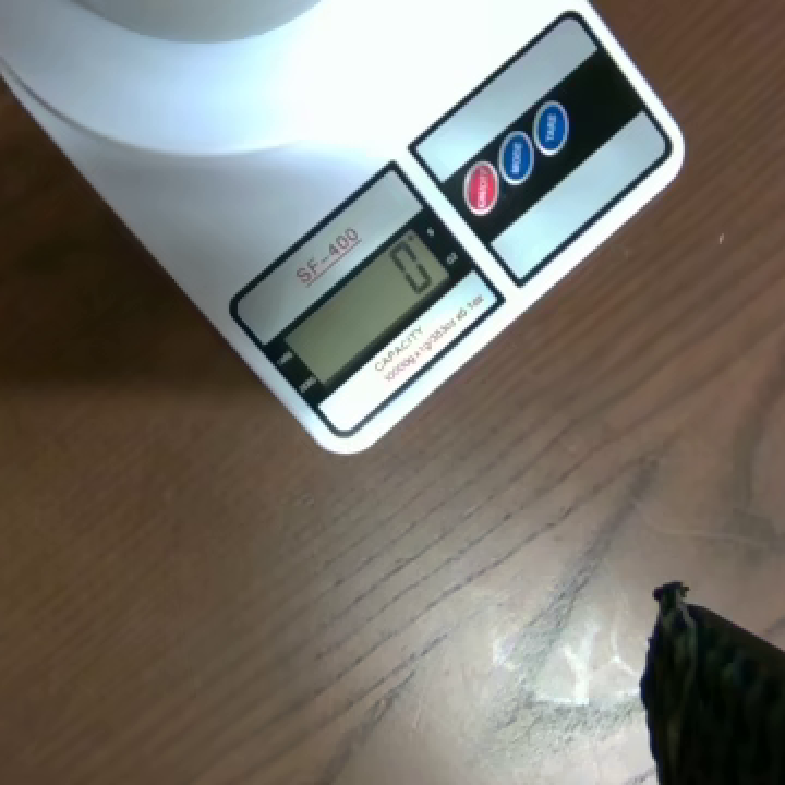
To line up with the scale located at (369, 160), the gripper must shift right.
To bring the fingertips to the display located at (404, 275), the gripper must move 1.0 inches to the right, 0.3 inches up and 5.5 inches forward.
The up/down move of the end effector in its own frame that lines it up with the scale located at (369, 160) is 1.6 inches up.
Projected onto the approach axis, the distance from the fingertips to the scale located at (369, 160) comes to 6.0 inches.
